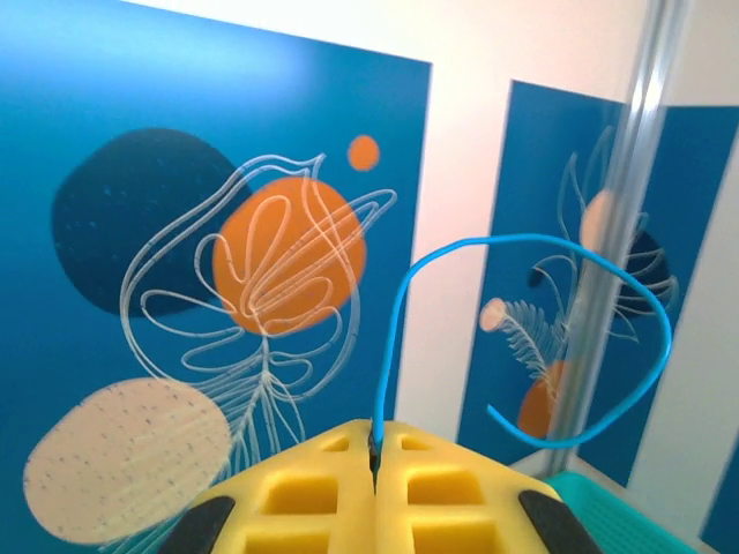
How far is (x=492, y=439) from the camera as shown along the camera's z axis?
2.432 ft

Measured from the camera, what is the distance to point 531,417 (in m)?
0.789

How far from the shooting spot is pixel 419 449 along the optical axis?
0.078m

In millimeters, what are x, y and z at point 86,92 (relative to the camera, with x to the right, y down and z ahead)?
(-208, -134, 328)

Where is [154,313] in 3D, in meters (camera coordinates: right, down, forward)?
(-0.190, 0.033, 0.399)

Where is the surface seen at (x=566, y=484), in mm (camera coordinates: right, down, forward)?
(353, 374, 809)

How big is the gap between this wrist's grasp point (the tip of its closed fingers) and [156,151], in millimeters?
348

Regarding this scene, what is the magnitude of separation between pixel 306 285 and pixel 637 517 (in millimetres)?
683

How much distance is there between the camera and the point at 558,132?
62.2 cm

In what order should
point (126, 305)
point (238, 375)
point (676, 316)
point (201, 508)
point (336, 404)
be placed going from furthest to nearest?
point (676, 316), point (336, 404), point (238, 375), point (126, 305), point (201, 508)

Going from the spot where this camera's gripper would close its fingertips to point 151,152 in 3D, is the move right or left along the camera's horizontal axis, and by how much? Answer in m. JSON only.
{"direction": "left", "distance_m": 0.177}

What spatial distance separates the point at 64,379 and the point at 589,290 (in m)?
0.740

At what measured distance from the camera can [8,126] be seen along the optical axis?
31.1 cm

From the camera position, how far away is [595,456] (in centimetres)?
81.0

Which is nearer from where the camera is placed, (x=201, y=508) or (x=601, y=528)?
(x=201, y=508)

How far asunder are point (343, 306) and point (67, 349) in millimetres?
260

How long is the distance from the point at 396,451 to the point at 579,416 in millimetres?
866

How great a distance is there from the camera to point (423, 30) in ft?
1.525

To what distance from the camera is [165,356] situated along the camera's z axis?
41.5 cm

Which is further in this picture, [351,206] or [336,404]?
[336,404]

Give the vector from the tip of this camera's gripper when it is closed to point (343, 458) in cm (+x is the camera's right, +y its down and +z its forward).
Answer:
(-0.6, -0.5, -1.8)

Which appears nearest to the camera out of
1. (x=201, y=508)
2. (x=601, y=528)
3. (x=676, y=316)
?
(x=201, y=508)

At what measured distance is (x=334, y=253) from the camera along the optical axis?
48.2cm

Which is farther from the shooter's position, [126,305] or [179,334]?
[179,334]

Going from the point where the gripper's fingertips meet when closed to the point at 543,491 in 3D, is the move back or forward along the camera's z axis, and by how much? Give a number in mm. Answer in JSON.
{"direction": "back", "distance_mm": 29}

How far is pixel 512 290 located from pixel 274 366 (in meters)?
0.364

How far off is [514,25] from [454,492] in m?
0.583
